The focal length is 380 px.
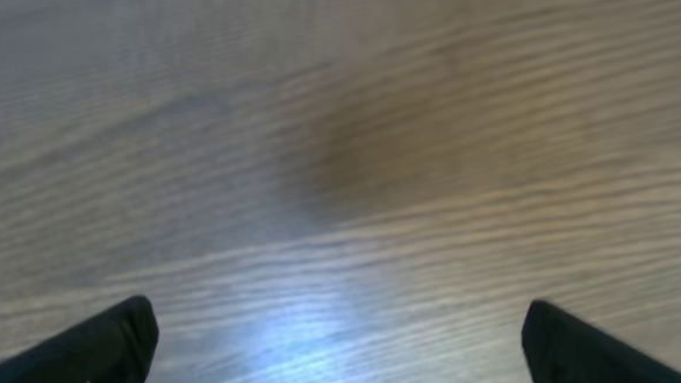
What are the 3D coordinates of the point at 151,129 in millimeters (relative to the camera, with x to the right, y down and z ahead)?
(-144, -47, 289)

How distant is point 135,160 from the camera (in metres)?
0.287

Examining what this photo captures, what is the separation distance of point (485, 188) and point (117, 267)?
27.7cm

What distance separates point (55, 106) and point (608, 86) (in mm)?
419

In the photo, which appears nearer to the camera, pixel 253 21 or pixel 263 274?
pixel 263 274

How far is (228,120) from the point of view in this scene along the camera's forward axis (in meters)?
0.288

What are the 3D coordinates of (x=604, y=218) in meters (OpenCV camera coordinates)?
(0.190, 0.019, 0.272)

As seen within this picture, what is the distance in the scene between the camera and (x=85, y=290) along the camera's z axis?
278mm

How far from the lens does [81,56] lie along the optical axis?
296 millimetres

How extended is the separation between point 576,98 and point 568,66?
25 mm

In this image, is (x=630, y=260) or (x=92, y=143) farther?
(x=92, y=143)

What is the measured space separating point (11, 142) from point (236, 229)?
0.189 metres

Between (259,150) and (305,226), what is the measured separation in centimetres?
6.6

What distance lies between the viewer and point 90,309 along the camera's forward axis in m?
0.276

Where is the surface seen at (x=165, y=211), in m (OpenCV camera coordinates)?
(-0.130, 0.015, 0.282)

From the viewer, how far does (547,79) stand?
0.284 meters

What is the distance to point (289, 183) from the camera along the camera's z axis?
0.282 metres

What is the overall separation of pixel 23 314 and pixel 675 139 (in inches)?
19.53

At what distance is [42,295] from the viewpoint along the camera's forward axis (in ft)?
0.912

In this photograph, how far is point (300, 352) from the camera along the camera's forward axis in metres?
0.268
